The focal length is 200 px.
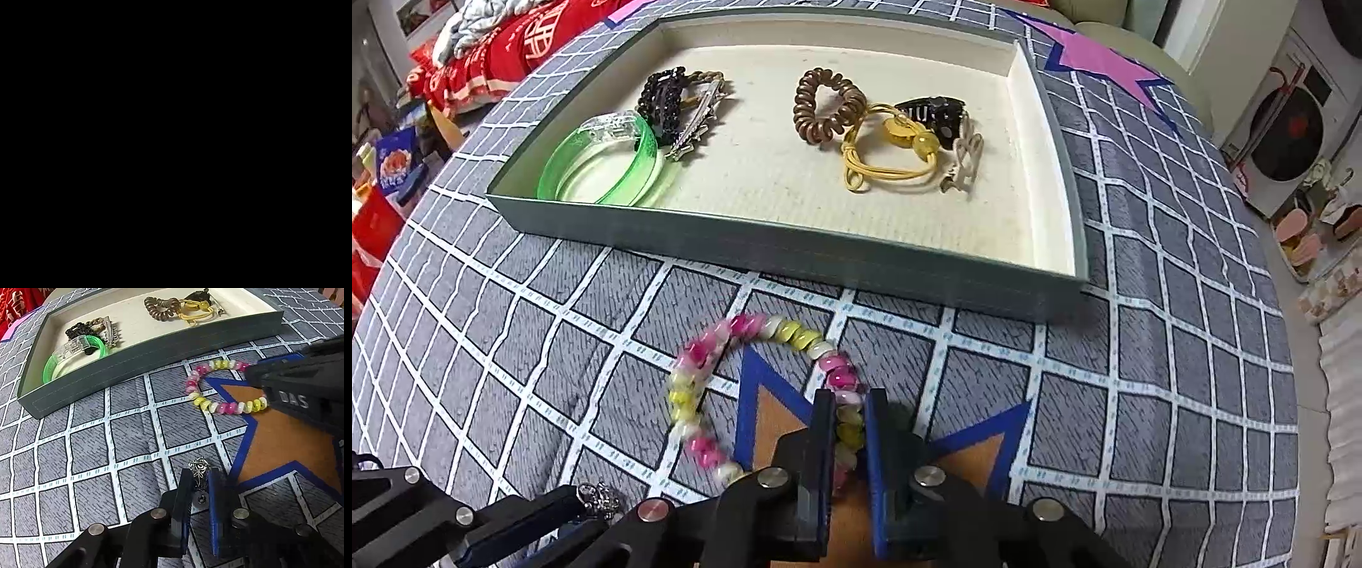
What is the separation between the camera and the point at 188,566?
4.08 inches

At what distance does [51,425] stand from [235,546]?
7.25 inches

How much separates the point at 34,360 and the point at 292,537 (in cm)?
28.3

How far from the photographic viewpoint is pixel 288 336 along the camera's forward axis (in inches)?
7.80

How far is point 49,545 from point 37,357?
0.696ft

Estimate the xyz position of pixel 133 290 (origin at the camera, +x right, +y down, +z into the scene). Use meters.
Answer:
(-0.074, -0.232, 0.284)

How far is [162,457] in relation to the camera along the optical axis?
5.61 inches

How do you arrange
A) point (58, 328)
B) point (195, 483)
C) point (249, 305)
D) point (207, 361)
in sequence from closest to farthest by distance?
point (195, 483)
point (207, 361)
point (249, 305)
point (58, 328)

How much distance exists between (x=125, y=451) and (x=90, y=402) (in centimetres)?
6.9

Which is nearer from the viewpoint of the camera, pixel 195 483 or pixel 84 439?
pixel 195 483

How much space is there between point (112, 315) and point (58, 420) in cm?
18.2

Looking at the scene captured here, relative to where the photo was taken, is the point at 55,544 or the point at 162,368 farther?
the point at 162,368

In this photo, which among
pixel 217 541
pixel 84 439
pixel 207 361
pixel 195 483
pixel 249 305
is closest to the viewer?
pixel 217 541

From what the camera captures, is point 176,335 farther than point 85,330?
No

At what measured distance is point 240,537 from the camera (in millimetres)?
64

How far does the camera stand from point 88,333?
0.22 meters

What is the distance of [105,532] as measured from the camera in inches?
2.67

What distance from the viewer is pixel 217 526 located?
7.1 centimetres

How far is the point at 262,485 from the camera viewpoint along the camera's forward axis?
0.12 meters

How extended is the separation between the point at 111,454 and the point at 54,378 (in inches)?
5.19

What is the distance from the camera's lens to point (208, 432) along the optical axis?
0.485 ft

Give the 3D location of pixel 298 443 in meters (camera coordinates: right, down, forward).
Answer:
(0.096, 0.013, 0.131)

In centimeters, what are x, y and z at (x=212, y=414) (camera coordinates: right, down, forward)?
(3.2, -1.0, 15.5)
